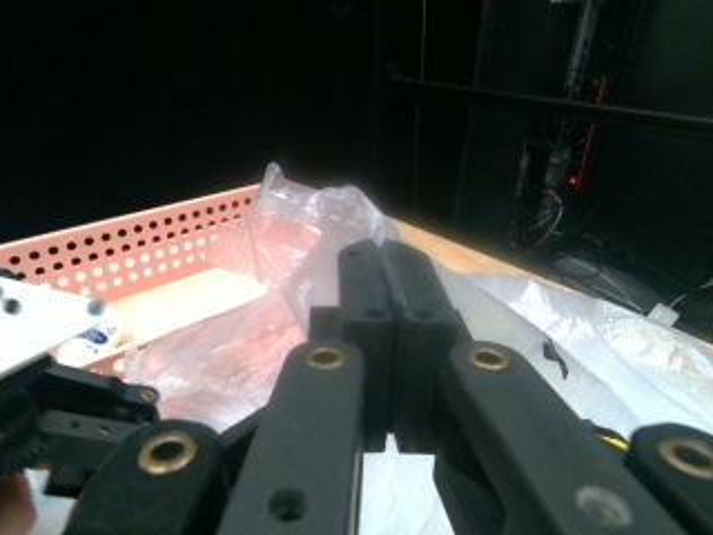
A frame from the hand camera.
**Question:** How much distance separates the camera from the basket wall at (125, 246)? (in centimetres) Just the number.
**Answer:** 45.7

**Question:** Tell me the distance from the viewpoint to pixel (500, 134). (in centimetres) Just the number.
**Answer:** 158.3

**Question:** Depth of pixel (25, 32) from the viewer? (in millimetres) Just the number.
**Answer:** 901

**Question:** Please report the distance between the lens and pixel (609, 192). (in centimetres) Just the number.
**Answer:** 188.6

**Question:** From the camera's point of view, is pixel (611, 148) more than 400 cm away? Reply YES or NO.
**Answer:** NO

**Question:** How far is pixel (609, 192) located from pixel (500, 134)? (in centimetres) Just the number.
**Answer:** 60.6

